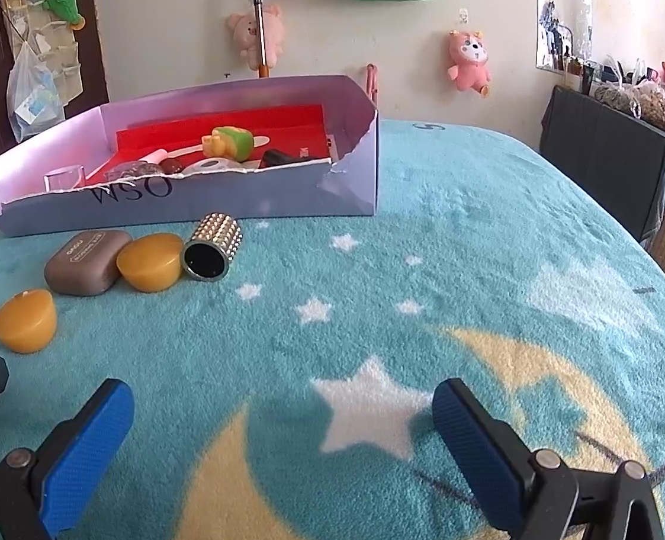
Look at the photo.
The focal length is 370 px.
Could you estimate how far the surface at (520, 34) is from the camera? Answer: about 1.037m
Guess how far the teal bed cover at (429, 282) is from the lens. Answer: about 0.174m
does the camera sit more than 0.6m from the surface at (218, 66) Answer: yes
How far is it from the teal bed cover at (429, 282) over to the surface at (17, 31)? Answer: about 1.212m
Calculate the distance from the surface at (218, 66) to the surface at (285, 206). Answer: about 1.227m
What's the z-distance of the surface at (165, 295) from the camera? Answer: about 0.164m
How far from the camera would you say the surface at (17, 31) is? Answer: about 0.558m
